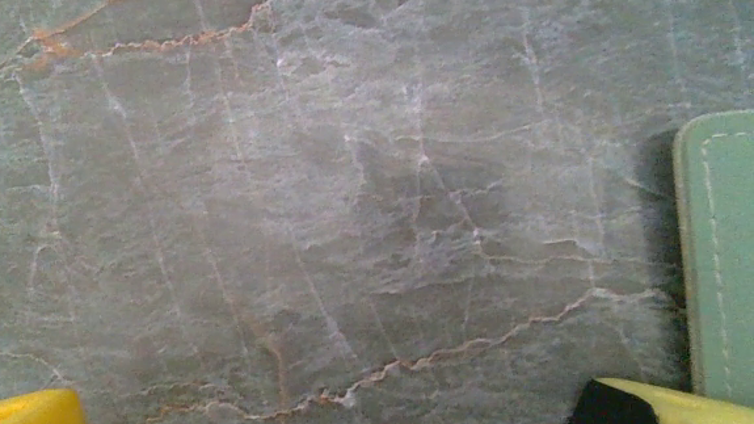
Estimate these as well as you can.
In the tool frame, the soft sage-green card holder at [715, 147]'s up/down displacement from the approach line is 44 mm up.
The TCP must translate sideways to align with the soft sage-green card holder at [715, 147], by 65 mm right.
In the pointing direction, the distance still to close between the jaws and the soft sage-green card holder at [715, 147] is 16 mm.
